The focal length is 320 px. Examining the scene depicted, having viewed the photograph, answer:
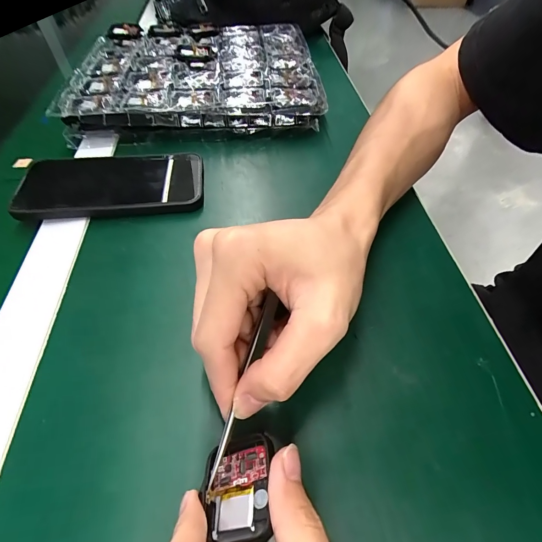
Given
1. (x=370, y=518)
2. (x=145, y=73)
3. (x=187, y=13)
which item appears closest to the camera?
(x=370, y=518)

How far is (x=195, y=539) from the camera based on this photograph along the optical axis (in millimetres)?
125

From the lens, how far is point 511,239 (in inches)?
45.97

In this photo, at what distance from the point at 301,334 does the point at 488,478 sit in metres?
0.129

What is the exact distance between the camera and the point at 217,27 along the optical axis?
45.0cm

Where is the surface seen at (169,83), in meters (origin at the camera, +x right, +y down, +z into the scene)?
(-0.112, -0.207, 0.354)

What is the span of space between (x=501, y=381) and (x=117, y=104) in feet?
1.397

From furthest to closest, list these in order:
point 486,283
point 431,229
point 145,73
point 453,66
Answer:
point 486,283 → point 145,73 → point 453,66 → point 431,229

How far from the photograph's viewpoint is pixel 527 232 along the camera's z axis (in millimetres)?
1145

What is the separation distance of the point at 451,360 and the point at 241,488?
0.484ft

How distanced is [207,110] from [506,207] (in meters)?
1.456

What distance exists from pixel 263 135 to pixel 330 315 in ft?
0.890

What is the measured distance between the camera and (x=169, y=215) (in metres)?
0.288

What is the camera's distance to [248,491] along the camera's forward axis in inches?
5.85

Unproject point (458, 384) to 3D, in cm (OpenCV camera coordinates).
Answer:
(11.6, 7.0, 19.7)

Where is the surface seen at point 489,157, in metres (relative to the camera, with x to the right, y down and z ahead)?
(0.868, -0.448, 1.270)

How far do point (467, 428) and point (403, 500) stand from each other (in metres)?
0.058

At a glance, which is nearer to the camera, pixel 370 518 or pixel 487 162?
pixel 370 518

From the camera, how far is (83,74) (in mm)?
388

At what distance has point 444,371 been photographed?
20.2 centimetres

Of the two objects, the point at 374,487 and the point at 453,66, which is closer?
the point at 374,487

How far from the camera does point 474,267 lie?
1149 millimetres
